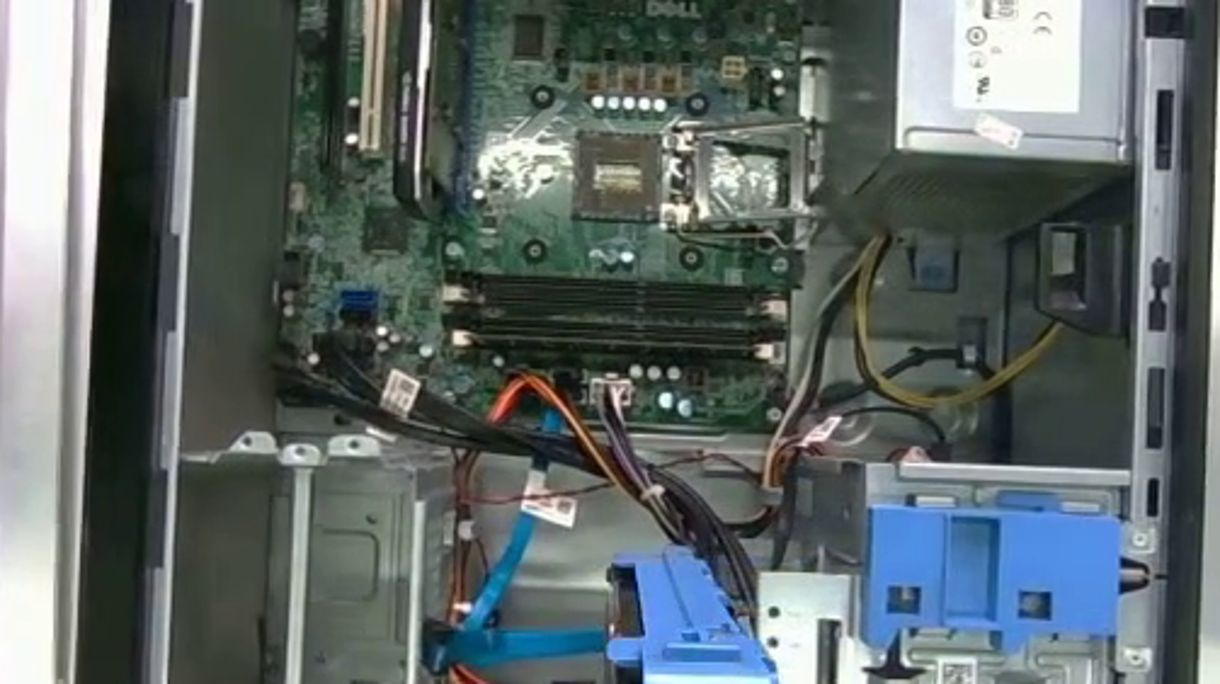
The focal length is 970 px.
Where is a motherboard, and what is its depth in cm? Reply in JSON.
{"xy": [549, 134], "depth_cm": 46.2}
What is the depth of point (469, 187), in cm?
46.0
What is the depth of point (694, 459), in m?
0.453
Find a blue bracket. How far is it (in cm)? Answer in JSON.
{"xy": [1017, 571], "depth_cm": 30.7}
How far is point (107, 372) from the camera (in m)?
0.301
